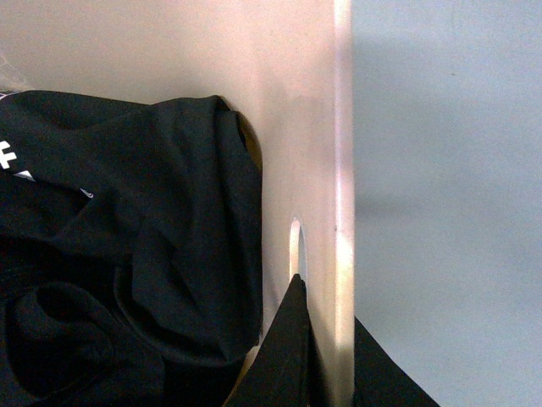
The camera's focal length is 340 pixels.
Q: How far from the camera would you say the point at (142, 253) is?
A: approximately 8.2 inches
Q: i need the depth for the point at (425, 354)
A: approximately 11.9 inches
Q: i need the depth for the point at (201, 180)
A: approximately 7.6 inches
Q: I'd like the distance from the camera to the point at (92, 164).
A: approximately 7.5 inches
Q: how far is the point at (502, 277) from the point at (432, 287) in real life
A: approximately 2.7 inches
